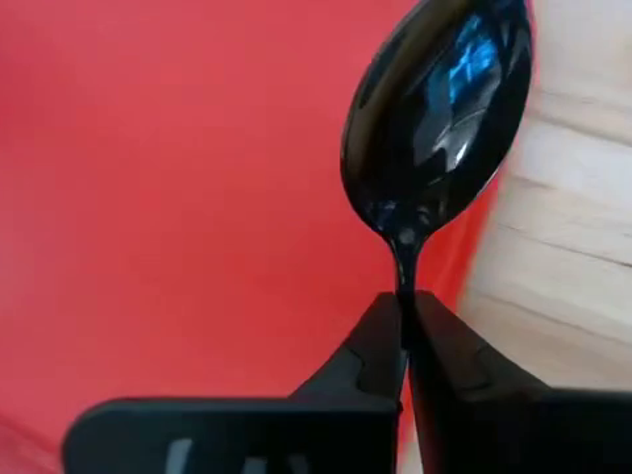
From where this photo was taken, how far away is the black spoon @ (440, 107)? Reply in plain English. 93 mm from the camera.
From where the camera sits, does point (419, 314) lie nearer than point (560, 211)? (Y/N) Y.
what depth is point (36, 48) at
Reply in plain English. About 230 mm from the camera.
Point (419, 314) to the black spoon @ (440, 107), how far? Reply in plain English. It comes to 45 mm.
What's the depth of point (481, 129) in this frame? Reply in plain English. 94 mm from the camera.
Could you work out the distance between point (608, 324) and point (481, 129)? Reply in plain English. About 120 mm, straight-line.
